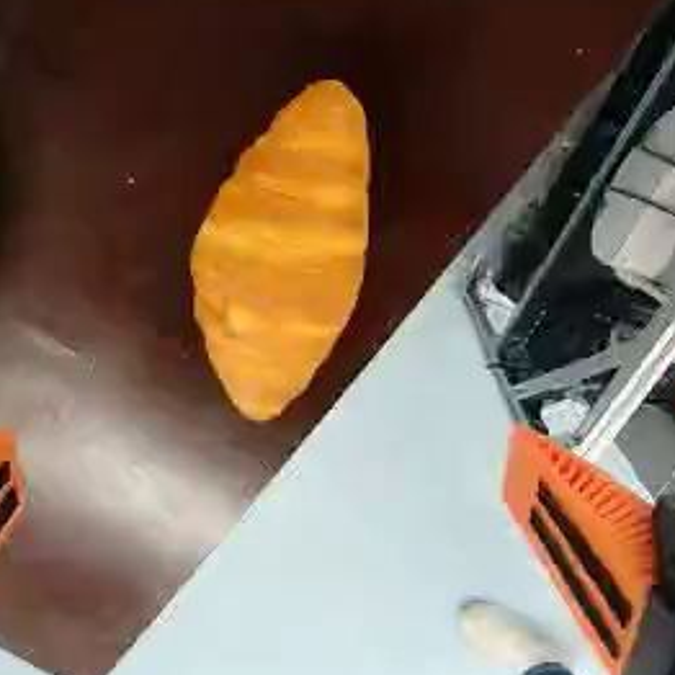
[INFO] the golden-orange croissant @ column 276, row 258 distance from lens: 226 mm
[INFO] required jaw opening for the golden-orange croissant @ column 276, row 258: 63 mm
[INFO] real length of the golden-orange croissant @ column 276, row 258: 122 mm
